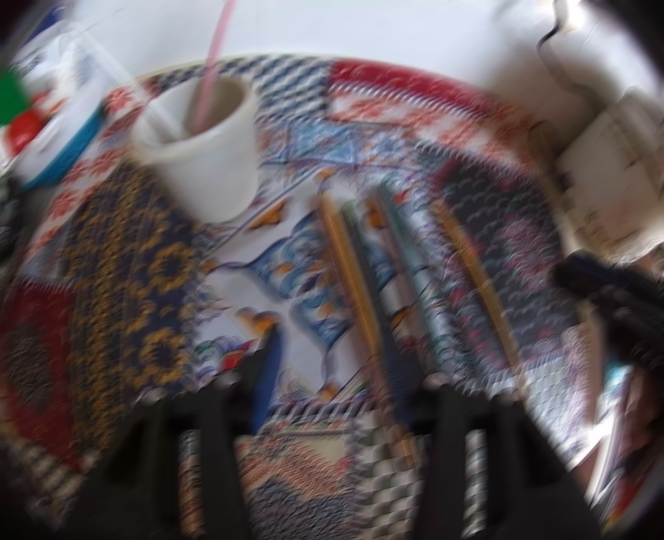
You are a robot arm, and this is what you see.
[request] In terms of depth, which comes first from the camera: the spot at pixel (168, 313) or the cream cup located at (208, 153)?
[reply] the cream cup located at (208, 153)
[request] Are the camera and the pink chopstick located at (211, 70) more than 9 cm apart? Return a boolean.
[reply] true
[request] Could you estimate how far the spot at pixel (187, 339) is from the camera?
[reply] 16.4 cm
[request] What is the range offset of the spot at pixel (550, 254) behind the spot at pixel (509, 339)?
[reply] 5.2 cm
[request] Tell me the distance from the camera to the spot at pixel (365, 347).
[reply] 17.9 cm
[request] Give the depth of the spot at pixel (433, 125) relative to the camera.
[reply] 28.3 cm
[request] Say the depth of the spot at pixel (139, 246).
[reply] 18.1 cm
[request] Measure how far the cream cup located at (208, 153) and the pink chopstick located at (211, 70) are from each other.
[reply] 8.2 cm
